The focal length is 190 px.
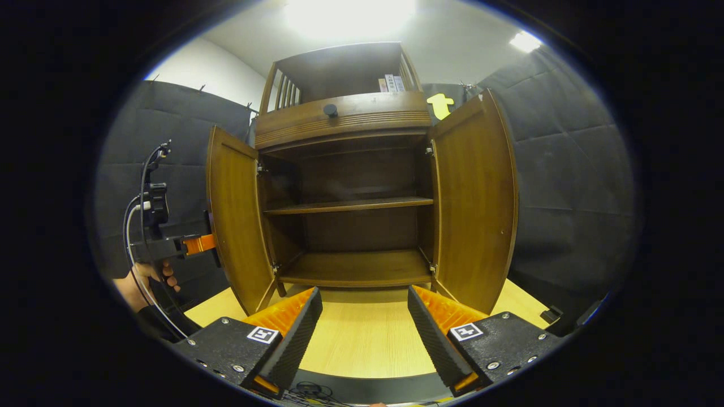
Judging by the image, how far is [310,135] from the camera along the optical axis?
0.457 m

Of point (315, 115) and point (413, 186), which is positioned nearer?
point (315, 115)

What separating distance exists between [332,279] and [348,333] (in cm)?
22.4

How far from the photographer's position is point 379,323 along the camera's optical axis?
425 millimetres

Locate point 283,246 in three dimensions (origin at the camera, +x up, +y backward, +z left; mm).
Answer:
(-170, -639, 307)

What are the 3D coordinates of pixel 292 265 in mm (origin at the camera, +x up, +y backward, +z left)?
(-275, -689, 299)

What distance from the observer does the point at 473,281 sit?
0.298 meters

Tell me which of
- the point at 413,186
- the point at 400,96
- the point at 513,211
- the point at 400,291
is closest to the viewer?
the point at 513,211

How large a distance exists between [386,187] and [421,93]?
1.593 ft

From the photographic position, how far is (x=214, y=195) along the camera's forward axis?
280 mm

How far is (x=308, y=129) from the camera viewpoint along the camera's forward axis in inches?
17.92

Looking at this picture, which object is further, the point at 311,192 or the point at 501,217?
the point at 311,192

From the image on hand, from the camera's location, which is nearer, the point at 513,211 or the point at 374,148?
the point at 513,211

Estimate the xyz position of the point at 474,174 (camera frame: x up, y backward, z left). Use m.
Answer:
(0.070, -0.289, -0.209)

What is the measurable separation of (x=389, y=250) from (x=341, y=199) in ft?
1.188

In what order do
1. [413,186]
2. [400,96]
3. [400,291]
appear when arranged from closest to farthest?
[400,96], [400,291], [413,186]

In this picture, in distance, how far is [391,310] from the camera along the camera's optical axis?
485 mm

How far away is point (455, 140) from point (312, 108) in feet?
1.330

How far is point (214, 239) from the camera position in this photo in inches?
10.85

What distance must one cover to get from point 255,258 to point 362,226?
537mm

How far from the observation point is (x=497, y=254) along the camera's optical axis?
22.9 cm

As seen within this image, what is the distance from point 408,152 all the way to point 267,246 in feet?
2.356

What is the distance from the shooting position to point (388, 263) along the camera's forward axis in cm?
68.5
